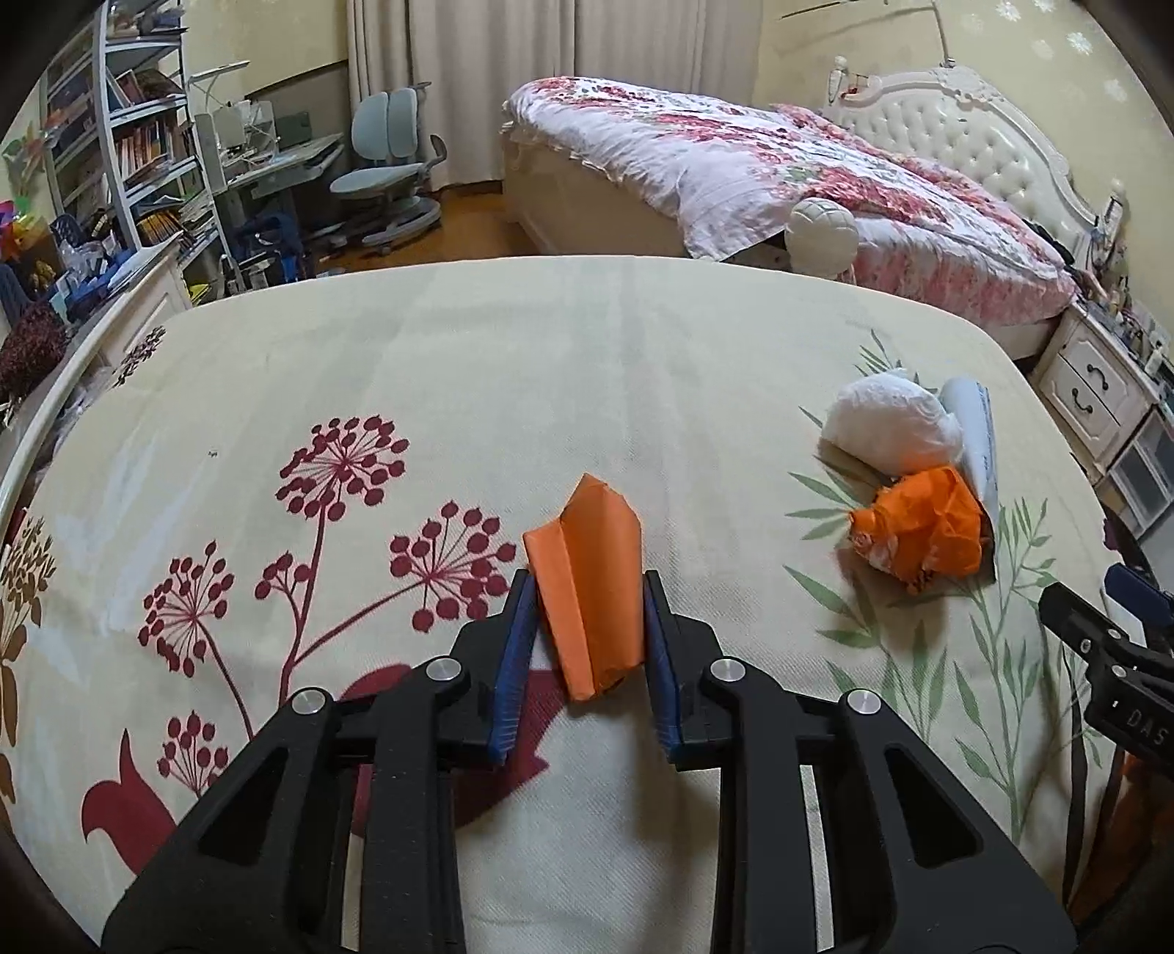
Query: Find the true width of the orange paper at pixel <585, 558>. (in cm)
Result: 2.6 cm or so.
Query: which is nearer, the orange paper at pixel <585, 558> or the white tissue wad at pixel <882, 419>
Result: The orange paper sits closer.
